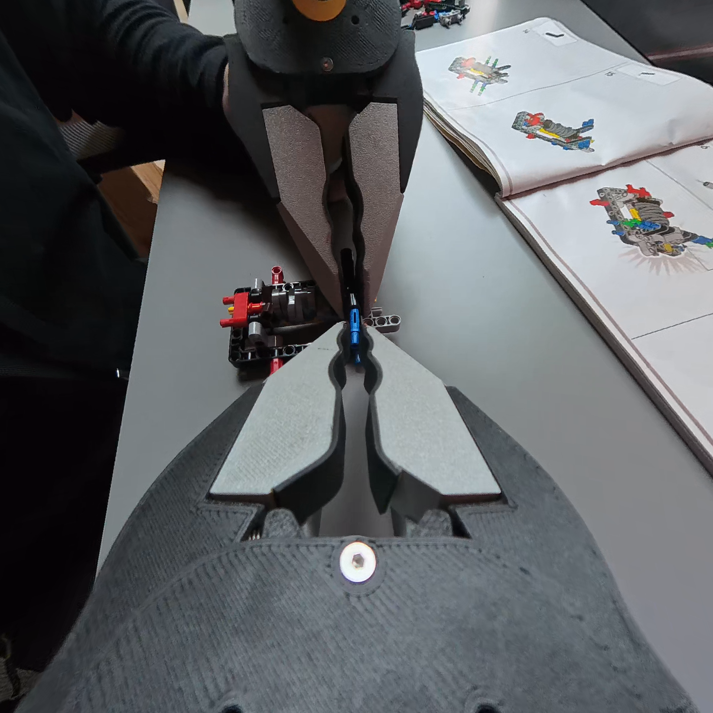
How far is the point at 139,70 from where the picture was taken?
0.235 m

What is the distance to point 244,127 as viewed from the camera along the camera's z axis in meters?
0.138

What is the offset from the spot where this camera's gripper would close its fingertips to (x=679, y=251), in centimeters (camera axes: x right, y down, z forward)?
(20.4, -5.2, 3.6)

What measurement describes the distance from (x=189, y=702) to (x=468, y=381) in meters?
0.161

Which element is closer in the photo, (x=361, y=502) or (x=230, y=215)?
(x=361, y=502)

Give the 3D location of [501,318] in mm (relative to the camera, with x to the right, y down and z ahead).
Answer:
(90, -24, 186)

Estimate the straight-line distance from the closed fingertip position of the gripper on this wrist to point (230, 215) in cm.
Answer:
18.2

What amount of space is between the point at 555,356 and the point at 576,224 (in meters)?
0.105

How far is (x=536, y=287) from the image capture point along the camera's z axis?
0.193 metres

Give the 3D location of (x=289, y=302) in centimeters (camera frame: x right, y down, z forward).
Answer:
(-3.8, -3.1, 16.9)

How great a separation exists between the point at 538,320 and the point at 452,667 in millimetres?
185

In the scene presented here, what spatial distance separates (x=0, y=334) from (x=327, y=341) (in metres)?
0.186

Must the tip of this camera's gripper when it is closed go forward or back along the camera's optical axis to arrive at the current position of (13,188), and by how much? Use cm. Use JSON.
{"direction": "forward", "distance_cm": 2.5}

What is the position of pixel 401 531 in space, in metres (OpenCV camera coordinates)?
(0.021, 0.081, 0.139)

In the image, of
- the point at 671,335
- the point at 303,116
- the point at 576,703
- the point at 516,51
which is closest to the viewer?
the point at 576,703

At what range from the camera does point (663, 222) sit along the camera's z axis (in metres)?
0.199

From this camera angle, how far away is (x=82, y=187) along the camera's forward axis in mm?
234

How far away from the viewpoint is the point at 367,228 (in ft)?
0.490

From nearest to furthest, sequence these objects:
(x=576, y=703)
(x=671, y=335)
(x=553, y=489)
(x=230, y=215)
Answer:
(x=576, y=703) < (x=553, y=489) < (x=671, y=335) < (x=230, y=215)

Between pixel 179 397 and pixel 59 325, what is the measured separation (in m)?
0.097

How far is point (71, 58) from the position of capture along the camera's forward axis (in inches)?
9.14

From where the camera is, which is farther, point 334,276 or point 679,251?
point 679,251

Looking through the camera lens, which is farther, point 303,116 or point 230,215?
point 230,215

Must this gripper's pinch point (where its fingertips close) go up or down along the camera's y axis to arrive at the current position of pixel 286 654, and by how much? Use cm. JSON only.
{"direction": "down", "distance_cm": 5.4}

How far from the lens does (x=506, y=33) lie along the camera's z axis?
1.122ft

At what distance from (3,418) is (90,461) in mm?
65

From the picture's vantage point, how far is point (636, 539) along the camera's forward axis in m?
0.131
